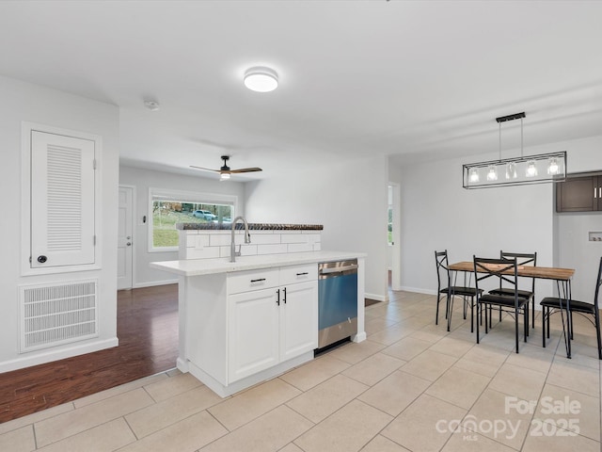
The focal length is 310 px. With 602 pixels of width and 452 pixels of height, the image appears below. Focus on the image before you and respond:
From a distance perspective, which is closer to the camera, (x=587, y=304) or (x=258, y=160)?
(x=587, y=304)

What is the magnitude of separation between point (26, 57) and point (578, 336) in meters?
5.93

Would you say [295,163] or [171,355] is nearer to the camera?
[171,355]

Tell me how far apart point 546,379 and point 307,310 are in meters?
2.02

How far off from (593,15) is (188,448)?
11.3 ft

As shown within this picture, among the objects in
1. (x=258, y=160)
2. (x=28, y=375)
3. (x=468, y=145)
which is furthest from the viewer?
(x=258, y=160)

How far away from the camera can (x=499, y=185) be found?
3754 millimetres

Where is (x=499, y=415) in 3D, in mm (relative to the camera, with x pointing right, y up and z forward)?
(1303, -1241, 2021)

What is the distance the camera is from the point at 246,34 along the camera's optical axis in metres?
2.06

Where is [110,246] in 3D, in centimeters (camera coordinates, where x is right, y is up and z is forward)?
(-197, -21, 320)

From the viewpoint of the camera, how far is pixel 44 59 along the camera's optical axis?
7.80 feet

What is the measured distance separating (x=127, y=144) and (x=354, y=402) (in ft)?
15.6

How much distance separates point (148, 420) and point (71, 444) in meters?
0.39

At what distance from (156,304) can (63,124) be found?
3082 mm

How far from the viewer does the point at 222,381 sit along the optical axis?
2207mm

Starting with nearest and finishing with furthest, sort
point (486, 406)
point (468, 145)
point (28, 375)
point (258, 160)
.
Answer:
1. point (486, 406)
2. point (28, 375)
3. point (468, 145)
4. point (258, 160)

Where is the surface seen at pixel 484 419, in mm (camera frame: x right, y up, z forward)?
(1180, -1240, 1980)

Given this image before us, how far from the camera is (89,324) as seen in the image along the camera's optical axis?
10.0 ft

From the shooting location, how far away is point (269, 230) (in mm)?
3160

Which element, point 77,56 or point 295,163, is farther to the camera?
point 295,163

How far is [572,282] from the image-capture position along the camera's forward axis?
486 cm

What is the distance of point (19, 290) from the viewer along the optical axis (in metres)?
2.69

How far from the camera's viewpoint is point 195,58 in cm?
236
